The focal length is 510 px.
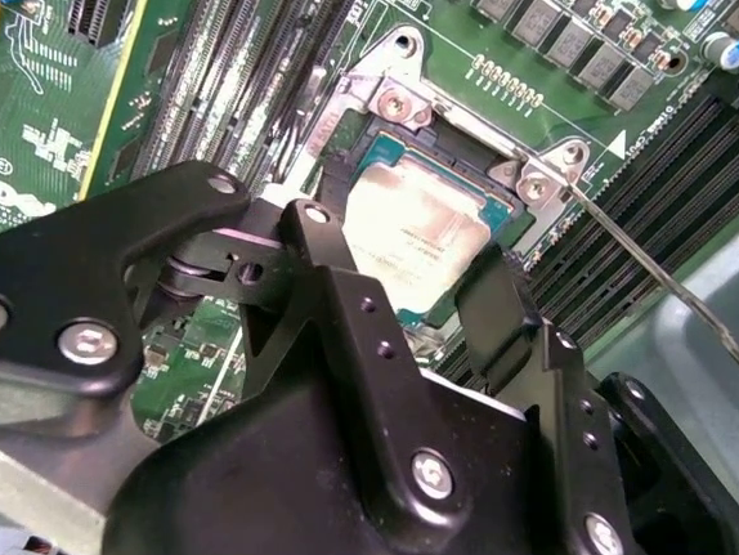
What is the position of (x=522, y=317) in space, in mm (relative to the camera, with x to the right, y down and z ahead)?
(36, 9, 119)

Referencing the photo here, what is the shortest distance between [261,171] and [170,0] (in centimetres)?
5.1

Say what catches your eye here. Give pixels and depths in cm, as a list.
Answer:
- thin lever (667, 282): 10.8 cm

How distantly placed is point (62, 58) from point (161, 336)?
9.6 cm

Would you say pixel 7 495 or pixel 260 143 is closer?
pixel 7 495

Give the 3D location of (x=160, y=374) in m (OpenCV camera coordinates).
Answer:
(-0.080, 0.037, 0.198)

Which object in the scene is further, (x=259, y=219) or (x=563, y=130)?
(x=563, y=130)

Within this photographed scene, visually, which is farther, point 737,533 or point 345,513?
point 737,533

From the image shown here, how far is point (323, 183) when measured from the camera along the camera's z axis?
0.131 meters

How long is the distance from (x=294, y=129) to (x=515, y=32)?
6.1 cm

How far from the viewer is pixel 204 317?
0.180 metres

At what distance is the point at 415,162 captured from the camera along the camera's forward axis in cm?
13.9

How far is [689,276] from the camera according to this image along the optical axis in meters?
0.166

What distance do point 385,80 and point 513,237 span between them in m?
0.063

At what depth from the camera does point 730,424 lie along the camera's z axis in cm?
14.0

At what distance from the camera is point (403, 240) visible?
0.150 m

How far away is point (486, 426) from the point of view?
0.281ft

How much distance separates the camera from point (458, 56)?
127 mm
